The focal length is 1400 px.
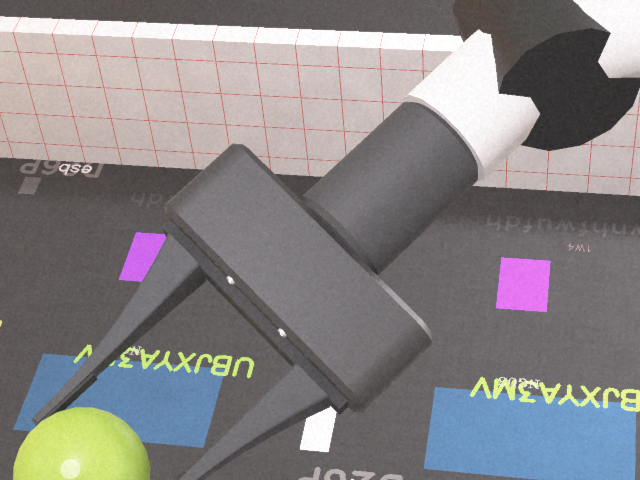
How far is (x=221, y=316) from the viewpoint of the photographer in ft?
3.624

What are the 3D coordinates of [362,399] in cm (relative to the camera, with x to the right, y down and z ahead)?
(1.9, 7.1, 62.2)

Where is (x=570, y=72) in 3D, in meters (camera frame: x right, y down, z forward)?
(0.115, -0.077, 0.645)

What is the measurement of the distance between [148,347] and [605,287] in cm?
36.0

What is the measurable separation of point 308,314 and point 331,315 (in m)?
0.010

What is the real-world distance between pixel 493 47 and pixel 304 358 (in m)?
0.170

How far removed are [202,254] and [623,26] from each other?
21.7 centimetres

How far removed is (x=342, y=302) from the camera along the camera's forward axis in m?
0.630

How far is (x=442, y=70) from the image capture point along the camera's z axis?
0.659 metres

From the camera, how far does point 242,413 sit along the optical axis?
1034 millimetres

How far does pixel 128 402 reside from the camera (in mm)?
1050

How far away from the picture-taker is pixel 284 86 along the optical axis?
3.761 ft

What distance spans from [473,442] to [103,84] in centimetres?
43.9

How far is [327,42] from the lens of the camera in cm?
111.2

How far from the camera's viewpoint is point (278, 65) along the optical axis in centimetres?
113.2

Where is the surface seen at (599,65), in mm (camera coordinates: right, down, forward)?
(129, -80, 645)

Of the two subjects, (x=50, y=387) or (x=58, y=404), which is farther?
(x=50, y=387)

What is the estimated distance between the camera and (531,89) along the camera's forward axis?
647 mm

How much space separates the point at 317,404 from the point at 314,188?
100 millimetres

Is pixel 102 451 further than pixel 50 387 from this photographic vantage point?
No

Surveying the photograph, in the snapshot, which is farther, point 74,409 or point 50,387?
point 50,387
